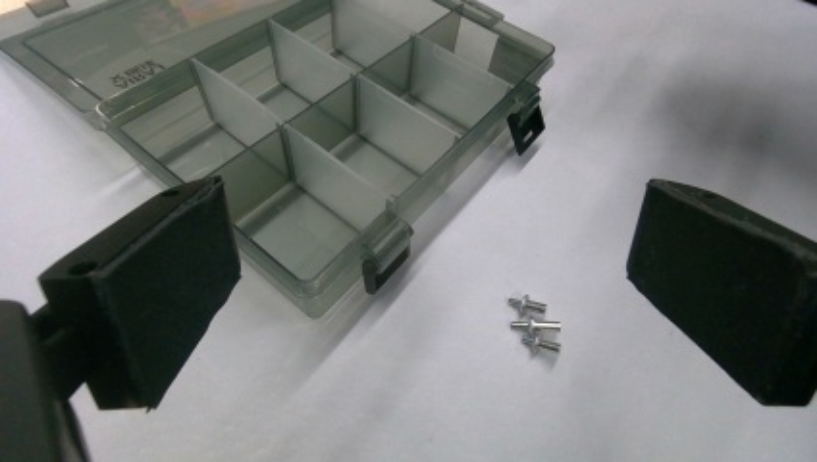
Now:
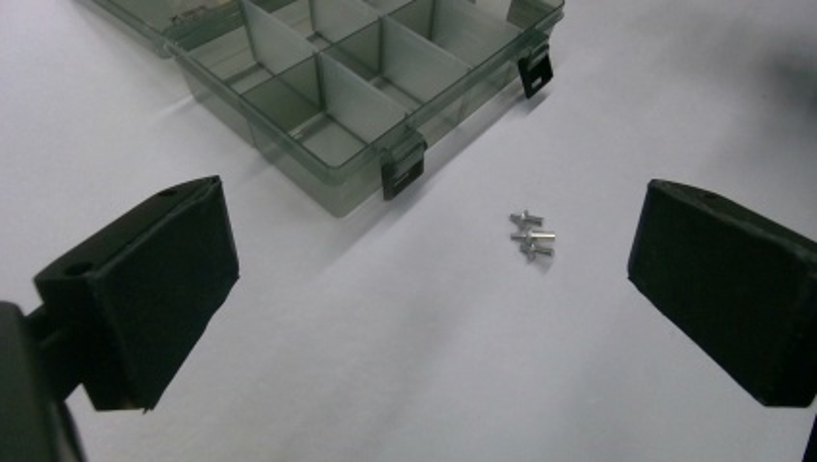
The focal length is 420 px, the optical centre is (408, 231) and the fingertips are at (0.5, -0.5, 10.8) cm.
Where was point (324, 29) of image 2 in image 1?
[290, 80]
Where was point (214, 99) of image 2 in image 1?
[164, 178]
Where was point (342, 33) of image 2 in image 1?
[310, 87]
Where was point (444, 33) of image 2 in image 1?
[424, 82]
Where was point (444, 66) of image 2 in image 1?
[428, 131]
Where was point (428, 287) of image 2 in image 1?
[420, 395]
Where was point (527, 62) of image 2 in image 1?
[517, 118]
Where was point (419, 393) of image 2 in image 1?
out of view
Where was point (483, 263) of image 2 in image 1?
[482, 362]
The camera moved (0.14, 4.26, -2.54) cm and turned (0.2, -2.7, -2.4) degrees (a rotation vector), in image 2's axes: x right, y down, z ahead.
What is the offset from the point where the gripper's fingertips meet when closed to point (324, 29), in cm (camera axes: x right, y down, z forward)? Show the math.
Match in image 1: (290, 80)
Lens distortion: small
With the camera's turn undone = (290, 80) rotated by (-0.2, 2.7, 2.4) degrees = (317, 79)
Disparity in y = 79 - 29 = 50 px
Pixels from centre = 79 - 231 = -152 px
Depth = (focal length * move down - pixels from centre * move ahead) / disparity = (420 * 4.26 - (-152) * (-2.54)) / 50 = (1789.2 - 386.08) / 50 = 1403.12 / 50 = 28.1 cm
Right of the camera = (x - centre x) * depth / focal length = (324 - 408) * 28.1 / 420 = -5.6 cm
Down from the camera = (y - centre y) * depth / focal length = (29 - 231) * 28.1 / 420 = -13.5 cm
Offset = (right, down, depth) - fingertips = (-5.6, -13.5, 28.1) - (0.5, -0.5, 10.8) = (-6.1, -13.0, 17.3) cm
Between the fingers? no
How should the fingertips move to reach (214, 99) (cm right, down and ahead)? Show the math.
Match in image 1: (164, 178)
Lens distortion: small
With the camera's turn undone = (164, 178) rotated by (-0.2, 2.7, 2.4) degrees = (192, 171)
Disparity in y = 171 - 99 = 72 px
Pixels from centre = 171 - 231 = -60 px
Depth = (focal length * move down - pixels from centre * move ahead) / disparity = (420 * 4.26 - (-60) * (-2.54)) / 72 = (1789.2 - 152.4) / 72 = 1636.8 / 72 = 22.7 cm
Right of the camera = (x - centre x) * depth / focal length = (214 - 408) * 22.7 / 420 = -10.5 cm
Down from the camera = (y - centre y) * depth / focal length = (99 - 231) * 22.7 / 420 = -7.1 cm
Offset = (right, down, depth) - fingertips = (-10.5, -7.1, 22.7) - (0.5, -0.5, 10.8) = (-11.0, -6.6, 11.9) cm
Between the fingers? no
